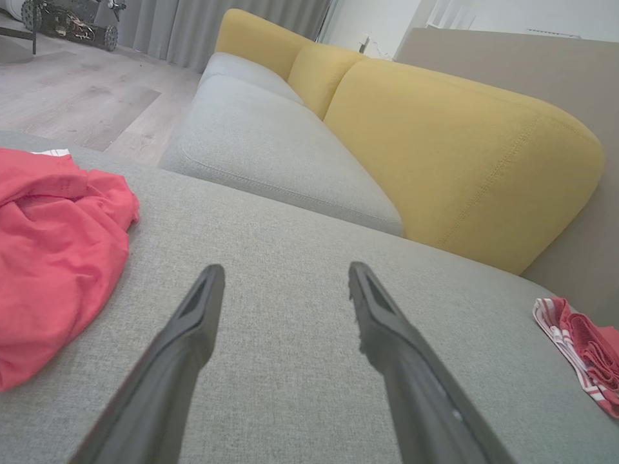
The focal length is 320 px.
Comparing the surface at (x=522, y=28) and the surface at (x=284, y=267), the smaller distance from the camera belongs to the surface at (x=284, y=267).
Comparing the surface at (x=267, y=139) and the surface at (x=193, y=265), the smaller distance from the camera belongs to the surface at (x=193, y=265).
Comparing the surface at (x=57, y=40) and the surface at (x=269, y=222), the smaller distance from the camera belongs to the surface at (x=269, y=222).
The straight-line distance between the surface at (x=267, y=139) and the surface at (x=522, y=28) is 1.23 m.
Relative to the camera, the surface at (x=487, y=97) sits at a depth of 0.76 m.
